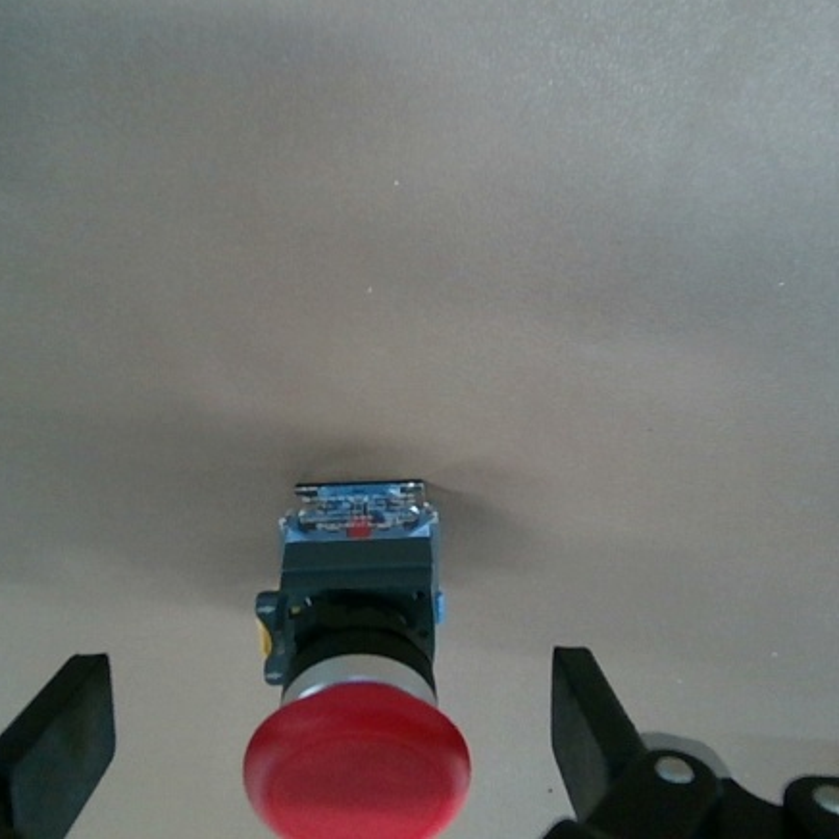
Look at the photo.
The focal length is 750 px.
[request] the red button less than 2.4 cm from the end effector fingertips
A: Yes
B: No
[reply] B
